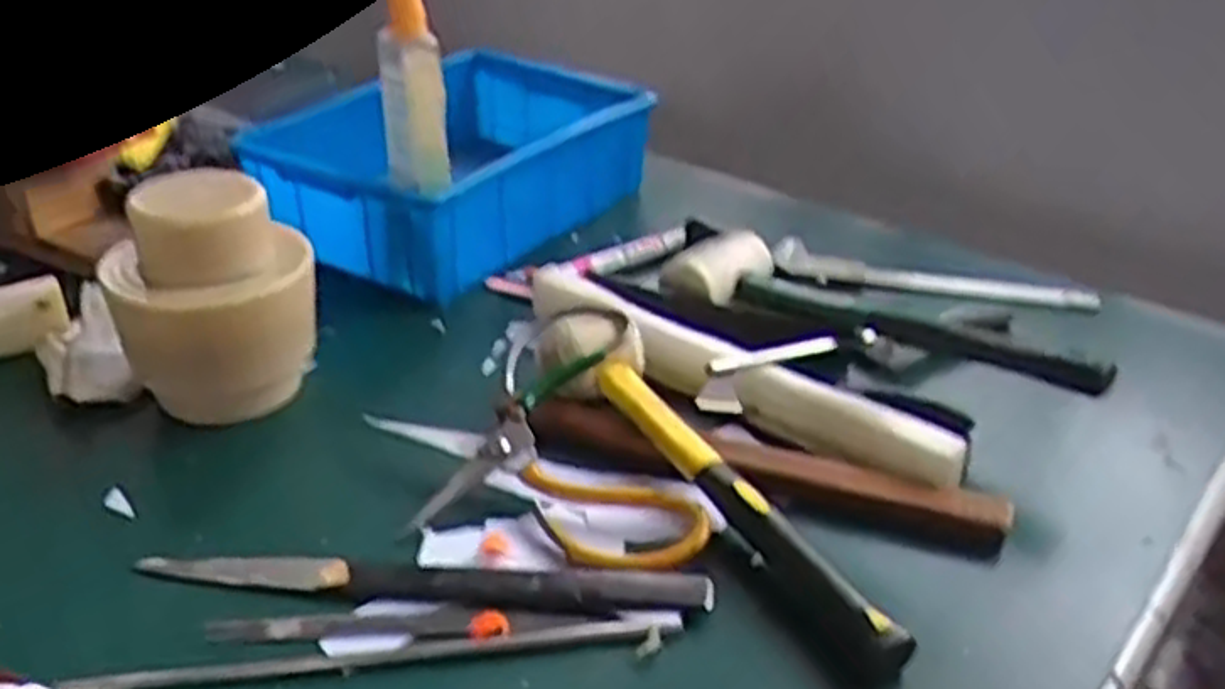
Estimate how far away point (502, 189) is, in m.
0.816
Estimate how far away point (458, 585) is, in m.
0.509
